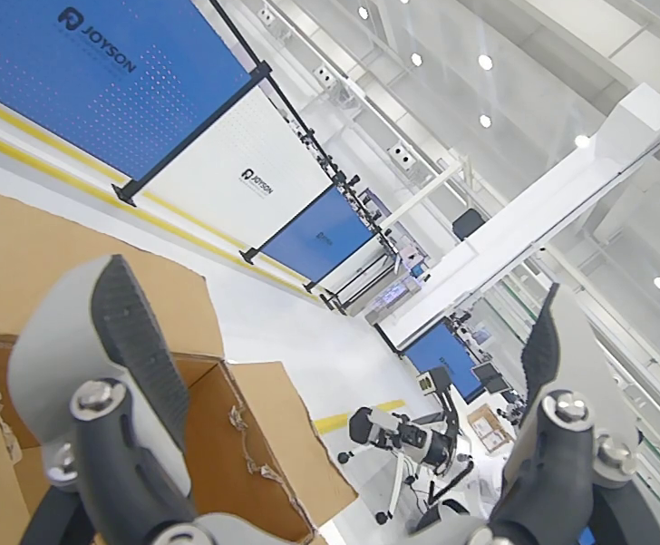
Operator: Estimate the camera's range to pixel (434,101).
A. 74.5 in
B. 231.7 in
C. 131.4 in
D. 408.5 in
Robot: D. 408.5 in
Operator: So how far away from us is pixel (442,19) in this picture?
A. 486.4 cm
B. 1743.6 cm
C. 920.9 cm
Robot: C. 920.9 cm
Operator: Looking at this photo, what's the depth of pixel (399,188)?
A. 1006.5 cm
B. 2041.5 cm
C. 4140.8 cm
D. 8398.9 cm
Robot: A. 1006.5 cm
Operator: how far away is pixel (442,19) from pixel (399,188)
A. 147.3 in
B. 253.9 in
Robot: A. 147.3 in
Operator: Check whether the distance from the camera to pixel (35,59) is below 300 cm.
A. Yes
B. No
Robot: A. Yes
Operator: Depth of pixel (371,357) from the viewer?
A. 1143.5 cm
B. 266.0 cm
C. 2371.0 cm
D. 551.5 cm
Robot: D. 551.5 cm
